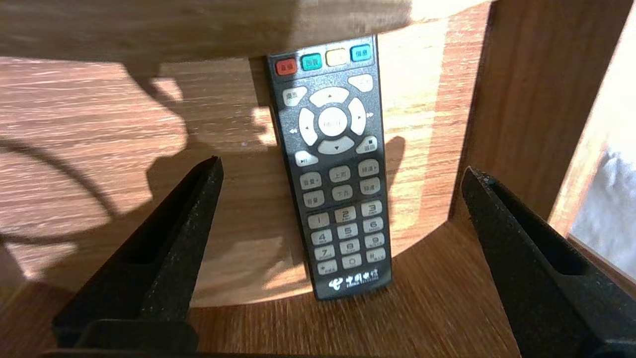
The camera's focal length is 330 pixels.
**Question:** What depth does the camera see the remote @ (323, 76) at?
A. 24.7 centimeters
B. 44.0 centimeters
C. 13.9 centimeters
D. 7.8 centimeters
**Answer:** C.

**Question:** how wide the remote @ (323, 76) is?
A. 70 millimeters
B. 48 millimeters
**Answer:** B.

